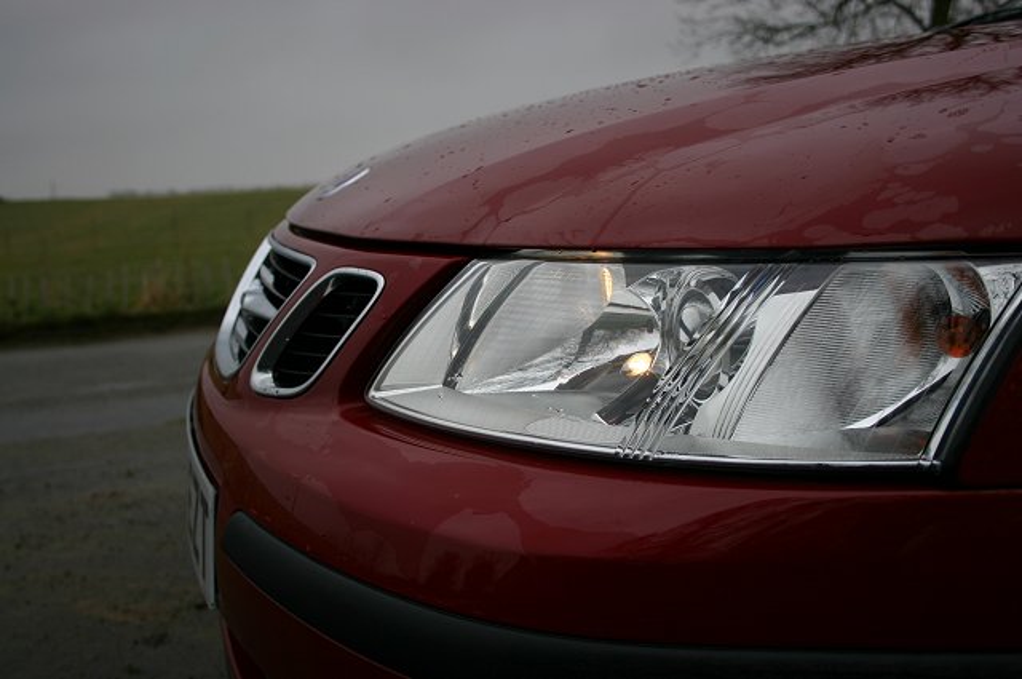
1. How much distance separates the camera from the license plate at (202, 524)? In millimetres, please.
1438 mm.
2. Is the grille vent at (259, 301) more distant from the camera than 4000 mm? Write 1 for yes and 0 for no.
0
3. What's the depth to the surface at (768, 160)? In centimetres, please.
118.0 cm.
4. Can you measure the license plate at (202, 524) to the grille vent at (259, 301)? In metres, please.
0.258 m.
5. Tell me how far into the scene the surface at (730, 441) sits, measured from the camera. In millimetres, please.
1106 mm.
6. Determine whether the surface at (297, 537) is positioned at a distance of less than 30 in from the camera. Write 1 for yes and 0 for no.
0
